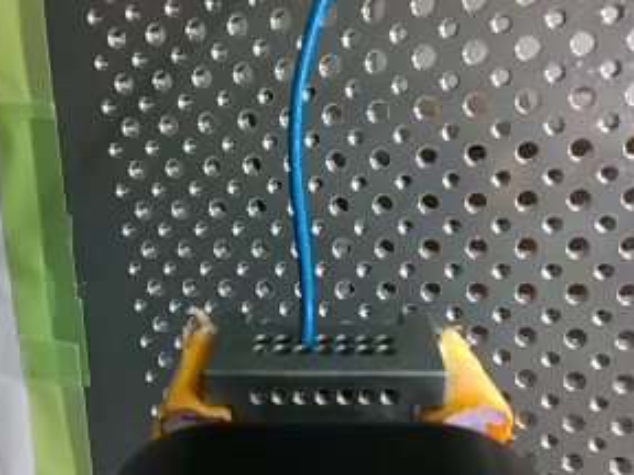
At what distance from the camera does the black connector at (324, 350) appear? 0.113 m.
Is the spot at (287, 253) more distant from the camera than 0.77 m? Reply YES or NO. NO.
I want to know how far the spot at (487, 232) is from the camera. 0.284 m.
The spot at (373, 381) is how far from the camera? 0.105 m.
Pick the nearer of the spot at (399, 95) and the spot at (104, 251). The spot at (399, 95).
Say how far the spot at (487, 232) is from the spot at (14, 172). 0.239 m.
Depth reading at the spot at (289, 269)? 0.315 m.
